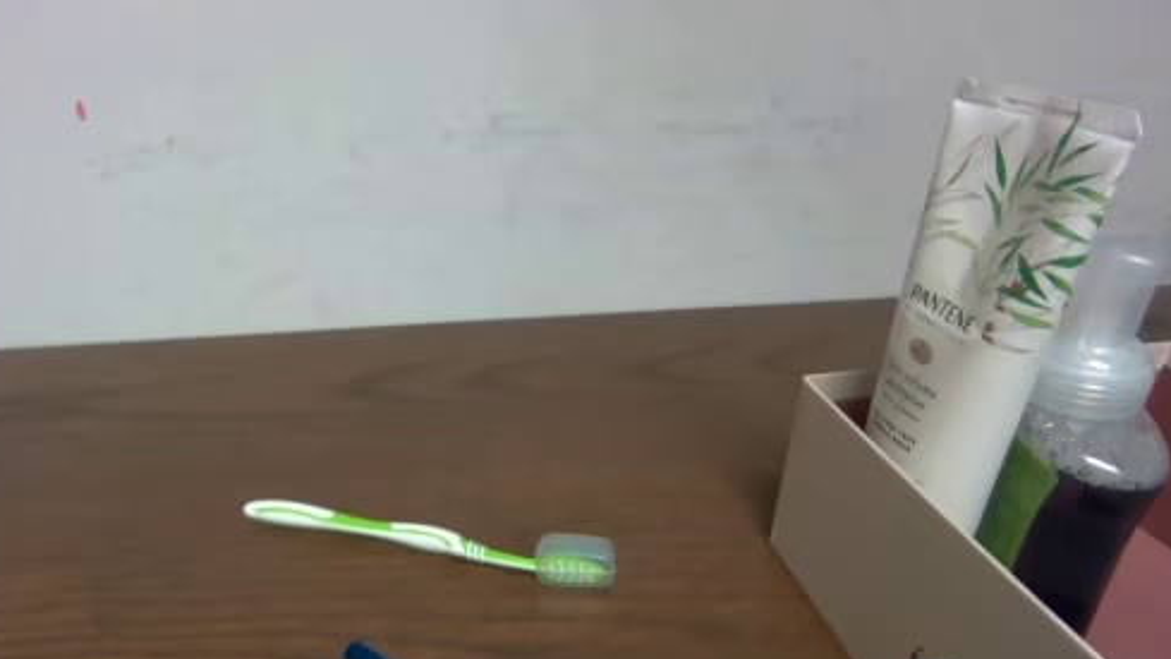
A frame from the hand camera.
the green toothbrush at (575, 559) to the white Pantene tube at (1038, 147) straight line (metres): 0.229
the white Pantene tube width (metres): 0.052
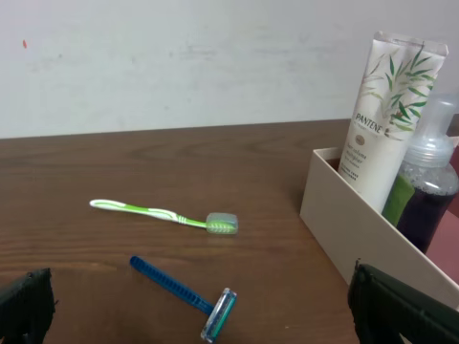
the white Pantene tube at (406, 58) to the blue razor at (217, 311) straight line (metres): 0.249
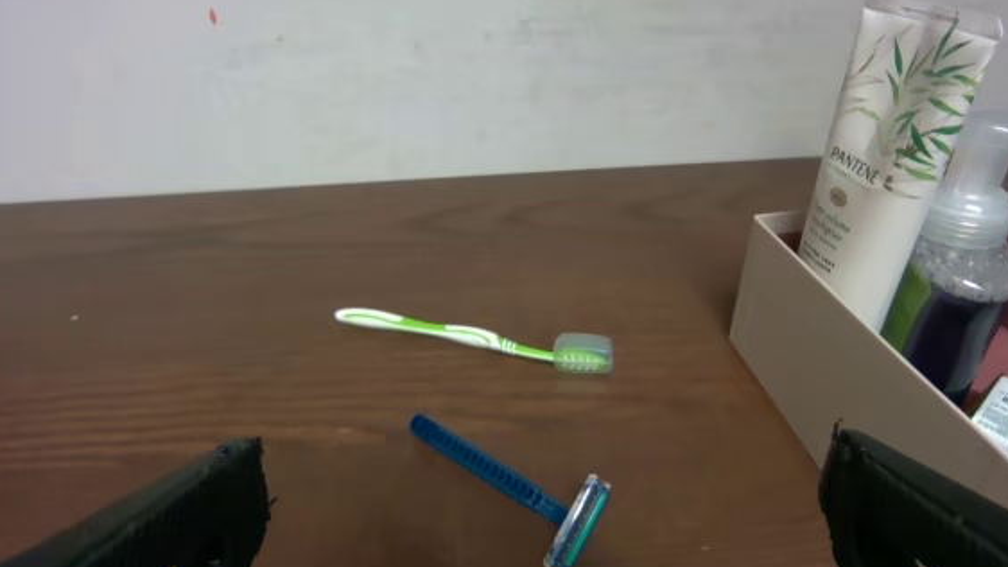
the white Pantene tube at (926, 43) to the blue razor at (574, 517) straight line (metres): 0.249
